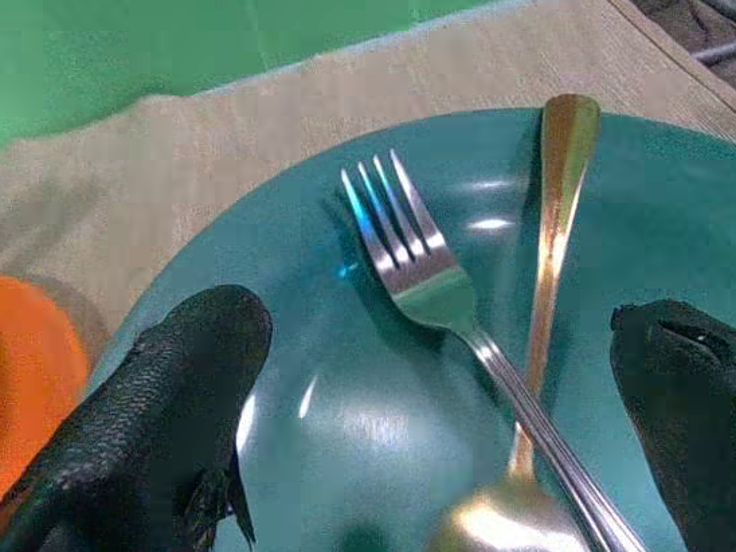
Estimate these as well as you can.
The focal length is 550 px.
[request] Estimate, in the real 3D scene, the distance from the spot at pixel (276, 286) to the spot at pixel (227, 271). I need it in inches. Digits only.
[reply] 0.6
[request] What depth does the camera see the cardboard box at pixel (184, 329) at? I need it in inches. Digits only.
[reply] Cardboard box not visible.
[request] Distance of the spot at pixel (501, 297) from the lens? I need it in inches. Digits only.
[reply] 6.6
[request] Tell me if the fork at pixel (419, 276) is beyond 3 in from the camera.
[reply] Yes.
